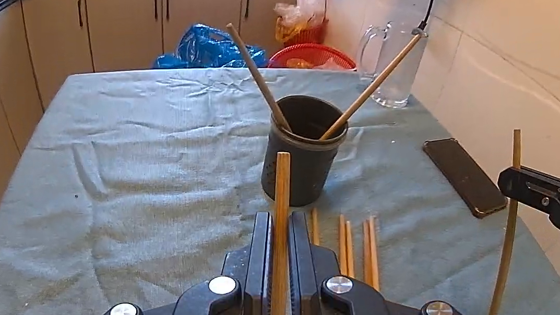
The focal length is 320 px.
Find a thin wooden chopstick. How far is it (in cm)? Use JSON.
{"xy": [282, 182], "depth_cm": 12.3}
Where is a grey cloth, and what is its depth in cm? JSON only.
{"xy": [133, 190], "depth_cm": 34.1}
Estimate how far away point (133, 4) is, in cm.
124.3
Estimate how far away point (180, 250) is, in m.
0.292
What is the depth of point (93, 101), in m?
0.467
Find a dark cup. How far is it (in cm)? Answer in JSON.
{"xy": [308, 117], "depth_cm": 36.1}
